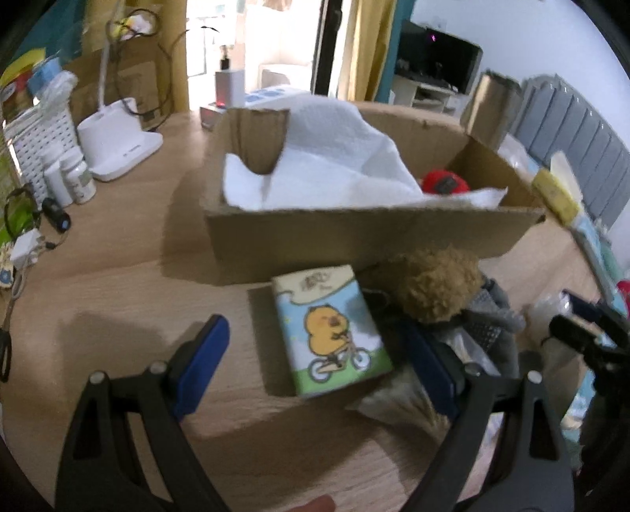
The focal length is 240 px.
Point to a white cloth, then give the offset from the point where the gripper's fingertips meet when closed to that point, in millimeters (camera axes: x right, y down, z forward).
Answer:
[339, 158], offset (21, -111, 50)

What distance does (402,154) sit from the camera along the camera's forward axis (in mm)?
215

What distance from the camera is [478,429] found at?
1.59 inches

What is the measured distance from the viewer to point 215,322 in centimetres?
10.2

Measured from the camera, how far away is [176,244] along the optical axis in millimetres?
159

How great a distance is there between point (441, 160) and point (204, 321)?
0.269 meters

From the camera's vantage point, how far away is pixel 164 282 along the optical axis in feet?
0.454

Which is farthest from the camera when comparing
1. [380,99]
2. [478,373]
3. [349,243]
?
[380,99]

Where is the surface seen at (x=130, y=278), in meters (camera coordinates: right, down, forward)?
(-0.130, 0.017, 0.135)

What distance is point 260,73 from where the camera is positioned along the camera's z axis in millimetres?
1886

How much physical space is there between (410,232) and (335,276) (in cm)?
4.6

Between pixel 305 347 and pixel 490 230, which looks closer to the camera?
pixel 305 347

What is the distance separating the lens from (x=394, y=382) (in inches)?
3.67

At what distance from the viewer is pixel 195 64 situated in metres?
1.442

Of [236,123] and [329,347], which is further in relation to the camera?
[236,123]

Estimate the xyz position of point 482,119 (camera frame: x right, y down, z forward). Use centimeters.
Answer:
(28.5, -22.9, 28.5)

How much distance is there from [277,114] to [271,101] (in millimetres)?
191

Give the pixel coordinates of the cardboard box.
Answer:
(366, 236)

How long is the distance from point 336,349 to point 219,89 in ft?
1.114
